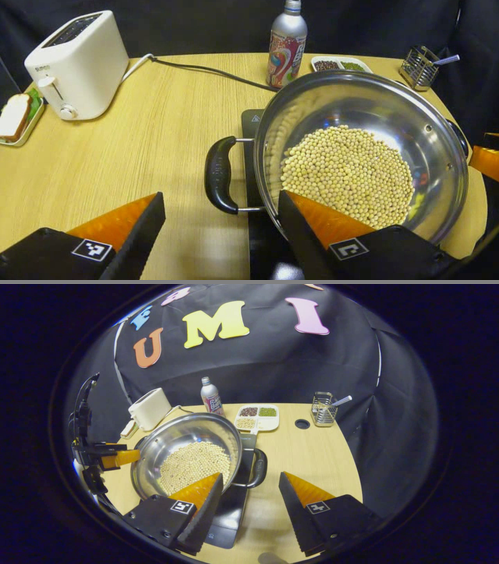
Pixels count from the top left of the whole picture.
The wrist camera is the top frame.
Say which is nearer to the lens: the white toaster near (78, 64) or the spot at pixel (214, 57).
the white toaster near (78, 64)
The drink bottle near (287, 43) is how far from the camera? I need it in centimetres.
34.2 centimeters
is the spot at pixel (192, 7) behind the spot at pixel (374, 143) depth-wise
yes
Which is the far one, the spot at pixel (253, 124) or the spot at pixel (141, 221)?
the spot at pixel (253, 124)
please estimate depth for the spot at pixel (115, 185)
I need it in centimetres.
27.4 centimeters
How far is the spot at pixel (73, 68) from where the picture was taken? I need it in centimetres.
24.5 centimeters
